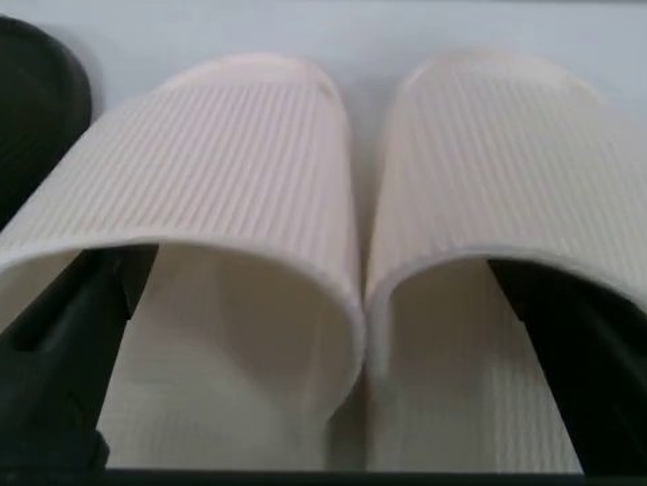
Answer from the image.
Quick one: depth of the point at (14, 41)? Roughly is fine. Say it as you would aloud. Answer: One hundred eighty-five millimetres
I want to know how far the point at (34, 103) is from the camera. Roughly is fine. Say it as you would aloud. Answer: One hundred sixty-five millimetres
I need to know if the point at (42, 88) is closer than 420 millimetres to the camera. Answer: Yep
